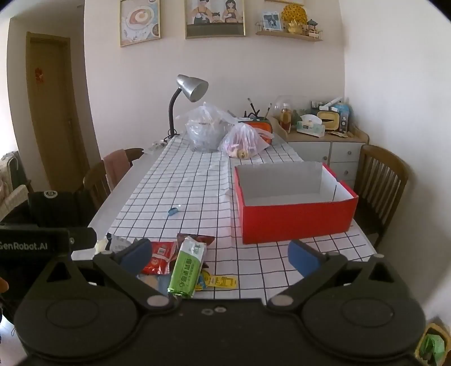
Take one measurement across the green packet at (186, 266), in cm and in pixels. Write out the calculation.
Physical size ≈ 4.9 cm
Edges: (175, 263), (201, 271)
Apparent size = √((201 - 175)² + (271 - 263)²) = 27 px
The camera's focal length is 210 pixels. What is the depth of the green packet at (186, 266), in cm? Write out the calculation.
Depth = focal length × physical size / apparent size = 210 × 4.9 / 27 = 38.1 cm
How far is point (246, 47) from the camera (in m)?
1.105
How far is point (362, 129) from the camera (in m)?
1.143
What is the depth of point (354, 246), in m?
0.418
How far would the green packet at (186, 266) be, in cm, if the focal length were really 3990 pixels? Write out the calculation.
Depth = focal length × physical size / apparent size = 3990 × 4.9 / 27 = 724.1 cm
